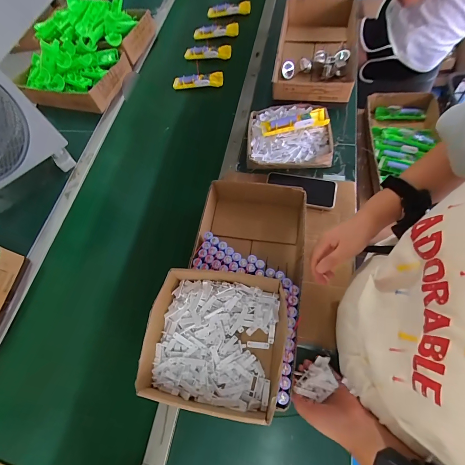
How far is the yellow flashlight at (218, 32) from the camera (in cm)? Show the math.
Edges: (193, 33), (238, 29)
Physical size ≈ 17.1 cm
Size in pixels = √((238 − 193)² + (33 − 29)²) = 45 px
Focal length ≈ 270 px
Distance from the camera = focal length × physical size / size in pixels = 270 × 17.1 / 45 = 102.6 cm
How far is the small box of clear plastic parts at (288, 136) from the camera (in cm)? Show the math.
Edges: (247, 136), (332, 136)
Physical size ≈ 21.5 cm
Size in pixels = 332 − 247 = 85 px
Distance from the camera = focal length × physical size / size in pixels = 270 × 21.5 / 85 = 68.3 cm
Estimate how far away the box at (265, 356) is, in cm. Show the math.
Edges: (230, 272), (208, 415)
Physical size ≈ 23.3 cm
Size in pixels = √((230 − 208)² + (415 − 272)²) = 145 px
Distance from the camera = focal length × physical size / size in pixels = 270 × 23.3 / 145 = 43.4 cm
